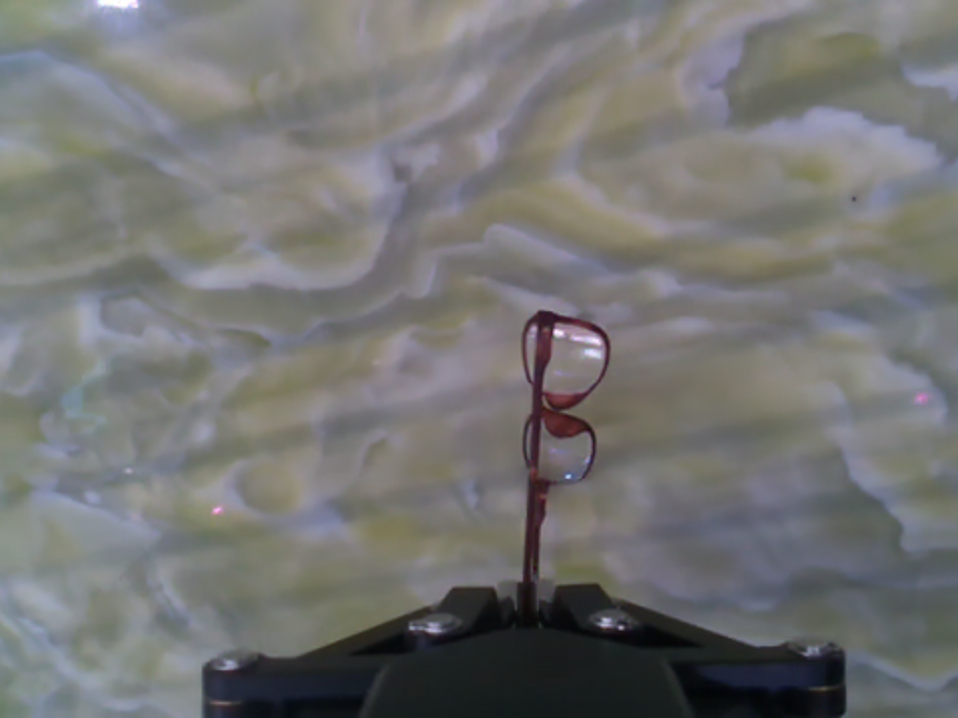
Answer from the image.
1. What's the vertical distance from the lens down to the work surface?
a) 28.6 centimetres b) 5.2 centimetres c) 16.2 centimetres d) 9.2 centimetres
a
